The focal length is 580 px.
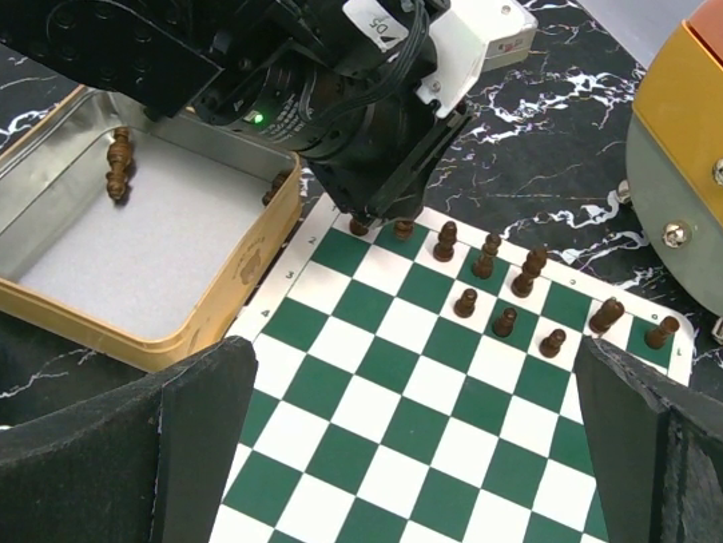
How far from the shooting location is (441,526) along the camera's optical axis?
1.196 feet

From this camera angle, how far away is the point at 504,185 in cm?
52.4

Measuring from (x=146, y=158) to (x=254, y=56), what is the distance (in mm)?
287

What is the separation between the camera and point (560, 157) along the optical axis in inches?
21.62

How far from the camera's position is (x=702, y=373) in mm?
432

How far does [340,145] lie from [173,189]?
0.759ft

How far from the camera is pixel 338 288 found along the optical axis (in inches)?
17.90

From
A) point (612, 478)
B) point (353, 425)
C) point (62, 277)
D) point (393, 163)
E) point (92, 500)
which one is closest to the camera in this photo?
point (92, 500)

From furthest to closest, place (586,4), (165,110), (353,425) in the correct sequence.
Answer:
1. (586,4)
2. (353,425)
3. (165,110)

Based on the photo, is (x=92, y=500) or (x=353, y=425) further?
(x=353, y=425)

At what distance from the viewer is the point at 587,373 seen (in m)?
0.133

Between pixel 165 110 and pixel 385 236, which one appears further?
pixel 385 236

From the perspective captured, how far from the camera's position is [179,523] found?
0.111 m

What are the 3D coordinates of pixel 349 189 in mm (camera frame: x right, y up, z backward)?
(-6, 50, -359)

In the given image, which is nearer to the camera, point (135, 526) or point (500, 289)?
point (135, 526)

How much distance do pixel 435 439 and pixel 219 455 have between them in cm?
28.7

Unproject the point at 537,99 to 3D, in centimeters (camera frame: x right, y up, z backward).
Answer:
(18.6, 18.1, -59.1)

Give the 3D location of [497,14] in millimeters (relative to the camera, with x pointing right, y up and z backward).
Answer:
(73, 138, -305)

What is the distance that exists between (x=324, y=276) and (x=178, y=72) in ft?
0.785

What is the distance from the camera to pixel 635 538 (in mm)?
99

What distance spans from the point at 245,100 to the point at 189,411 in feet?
0.597

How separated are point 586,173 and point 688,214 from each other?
13.7 centimetres

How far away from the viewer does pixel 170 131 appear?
0.509 m
